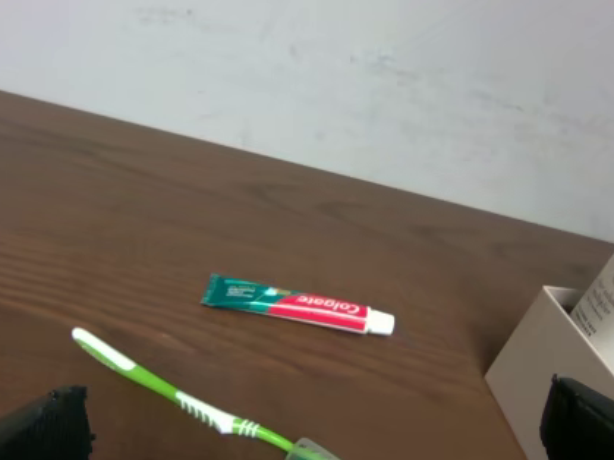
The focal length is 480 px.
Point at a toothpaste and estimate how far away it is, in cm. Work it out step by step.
Pixel: (249, 296)
Edge pixels: (207, 289), (392, 326)
Apparent span = √((392 - 207)² + (326 - 289)²) = 189 px
Physical span ≈ 14.6 cm
Distance = focal length × physical span / apparent span = 480 × 14.6 / 189 = 37.1 cm
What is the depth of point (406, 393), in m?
0.334
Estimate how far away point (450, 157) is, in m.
0.605
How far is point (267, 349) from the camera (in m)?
0.338
